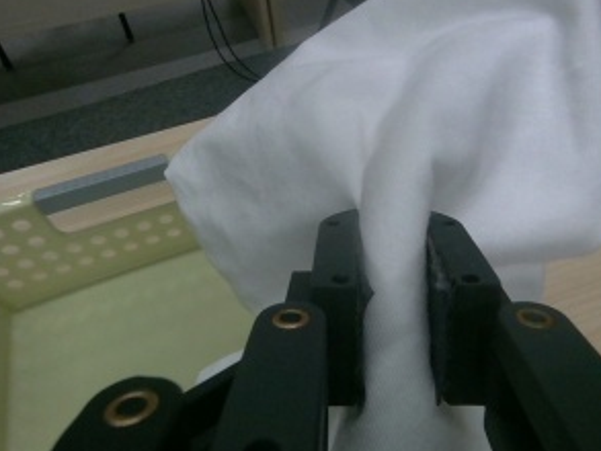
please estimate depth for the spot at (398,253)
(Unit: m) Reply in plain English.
About 0.087 m from the camera.
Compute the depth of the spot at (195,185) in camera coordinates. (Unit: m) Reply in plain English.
0.167 m or so.
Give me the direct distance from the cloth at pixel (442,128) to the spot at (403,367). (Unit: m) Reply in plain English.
Looks like 0.055 m.
